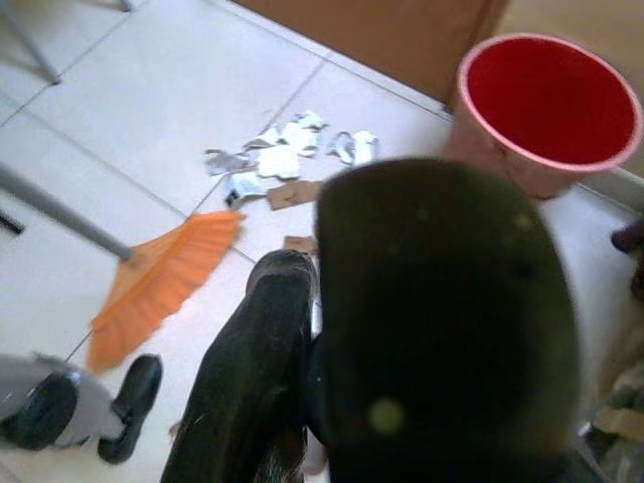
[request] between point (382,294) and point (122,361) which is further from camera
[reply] My answer is point (122,361).
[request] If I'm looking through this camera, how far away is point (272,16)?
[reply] 1070 millimeters or so.
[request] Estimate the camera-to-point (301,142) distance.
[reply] 902 millimeters, roughly.
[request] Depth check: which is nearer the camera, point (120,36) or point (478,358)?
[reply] I'd say point (478,358).
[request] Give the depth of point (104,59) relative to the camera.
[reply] The camera is 1007 millimeters from point (104,59).
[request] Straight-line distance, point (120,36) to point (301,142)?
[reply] roughly 575 millimeters
